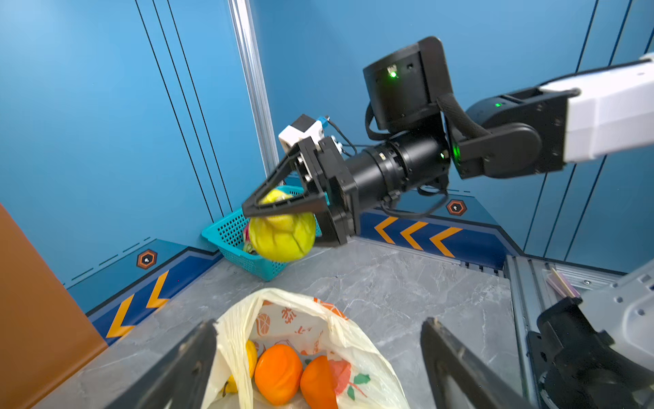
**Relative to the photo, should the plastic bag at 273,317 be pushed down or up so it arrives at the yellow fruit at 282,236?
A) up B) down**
A

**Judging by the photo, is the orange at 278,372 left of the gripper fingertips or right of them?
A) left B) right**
A

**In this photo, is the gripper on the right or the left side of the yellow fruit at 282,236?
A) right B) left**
A

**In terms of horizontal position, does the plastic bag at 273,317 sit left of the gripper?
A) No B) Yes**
B

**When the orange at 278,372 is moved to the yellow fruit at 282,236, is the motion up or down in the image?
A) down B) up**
B

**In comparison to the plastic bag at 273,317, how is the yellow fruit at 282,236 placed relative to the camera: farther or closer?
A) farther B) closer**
B

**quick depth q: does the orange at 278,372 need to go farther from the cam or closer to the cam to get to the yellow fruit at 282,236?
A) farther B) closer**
B

